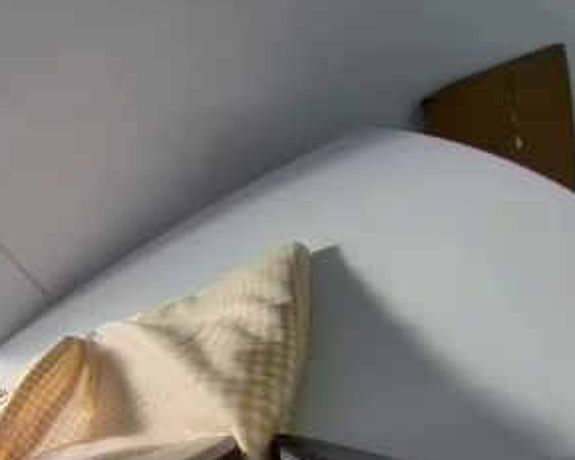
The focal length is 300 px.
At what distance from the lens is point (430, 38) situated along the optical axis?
632mm

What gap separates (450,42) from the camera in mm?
642

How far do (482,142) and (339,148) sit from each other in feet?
1.585

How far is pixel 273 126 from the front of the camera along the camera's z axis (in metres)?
0.638

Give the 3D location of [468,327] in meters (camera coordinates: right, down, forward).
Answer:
(0.095, 0.047, 0.139)

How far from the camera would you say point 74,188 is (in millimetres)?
592

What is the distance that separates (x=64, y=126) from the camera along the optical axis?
545 millimetres

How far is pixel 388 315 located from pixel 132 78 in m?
0.639

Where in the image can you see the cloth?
(207, 347)

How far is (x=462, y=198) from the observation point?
9.09 inches

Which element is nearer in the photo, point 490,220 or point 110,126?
point 490,220

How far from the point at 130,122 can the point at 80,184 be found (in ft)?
0.591

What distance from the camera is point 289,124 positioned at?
0.644 meters

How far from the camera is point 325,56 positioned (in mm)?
608

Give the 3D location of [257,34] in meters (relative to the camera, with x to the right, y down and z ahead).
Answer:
(-0.053, -0.393, 0.568)

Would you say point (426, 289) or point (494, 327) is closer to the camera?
point (494, 327)

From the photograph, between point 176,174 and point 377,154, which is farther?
point 176,174

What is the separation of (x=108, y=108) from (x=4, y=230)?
41.4 cm
